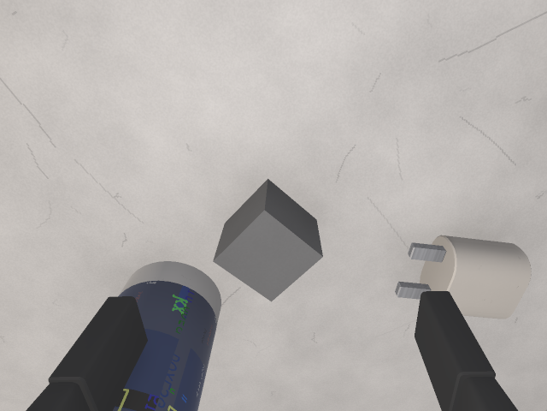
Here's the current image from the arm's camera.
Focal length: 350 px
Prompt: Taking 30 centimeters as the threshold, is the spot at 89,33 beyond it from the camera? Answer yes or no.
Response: no

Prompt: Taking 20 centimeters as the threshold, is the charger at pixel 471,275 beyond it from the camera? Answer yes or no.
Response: no

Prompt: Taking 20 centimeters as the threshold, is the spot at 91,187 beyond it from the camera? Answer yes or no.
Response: no

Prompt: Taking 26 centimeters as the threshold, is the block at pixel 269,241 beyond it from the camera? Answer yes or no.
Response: no

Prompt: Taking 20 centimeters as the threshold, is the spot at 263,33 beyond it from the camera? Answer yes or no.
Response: no

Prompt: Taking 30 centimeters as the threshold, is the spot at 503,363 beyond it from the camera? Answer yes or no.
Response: no

